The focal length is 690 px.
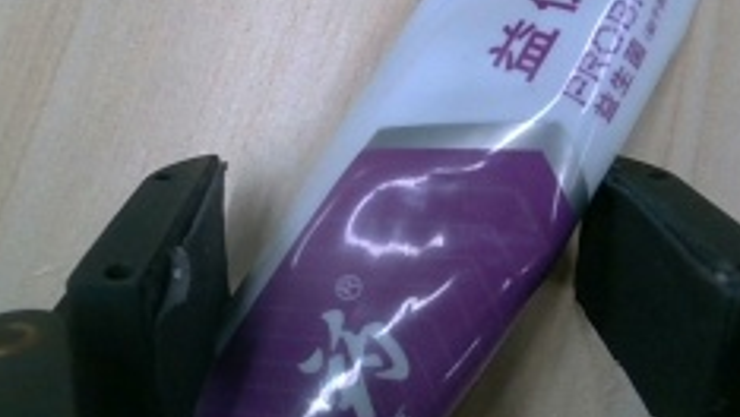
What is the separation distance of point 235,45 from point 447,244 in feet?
0.197

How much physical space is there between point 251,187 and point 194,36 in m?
0.029

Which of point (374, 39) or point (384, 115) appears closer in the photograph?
point (384, 115)

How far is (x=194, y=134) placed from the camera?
11.8 cm

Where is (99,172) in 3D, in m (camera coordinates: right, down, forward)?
(-0.047, -0.006, 0.117)

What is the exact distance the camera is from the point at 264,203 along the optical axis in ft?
0.384

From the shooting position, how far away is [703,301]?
7.1 centimetres

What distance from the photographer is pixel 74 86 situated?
4.66 inches

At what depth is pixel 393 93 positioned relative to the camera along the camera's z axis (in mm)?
91

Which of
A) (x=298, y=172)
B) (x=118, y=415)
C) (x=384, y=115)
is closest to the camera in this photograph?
(x=118, y=415)

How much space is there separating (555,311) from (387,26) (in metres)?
0.056

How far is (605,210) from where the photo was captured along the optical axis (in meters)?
0.089

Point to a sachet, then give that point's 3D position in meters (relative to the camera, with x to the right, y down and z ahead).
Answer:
(460,257), at (0.010, 0.006, 0.081)

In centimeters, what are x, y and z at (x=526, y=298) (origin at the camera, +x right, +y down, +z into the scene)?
(1.8, 1.1, 8.3)

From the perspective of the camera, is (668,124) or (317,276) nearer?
(317,276)

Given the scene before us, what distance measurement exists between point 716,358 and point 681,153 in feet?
0.184

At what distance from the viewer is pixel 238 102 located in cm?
11.8

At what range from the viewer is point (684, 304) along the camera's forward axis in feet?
0.244
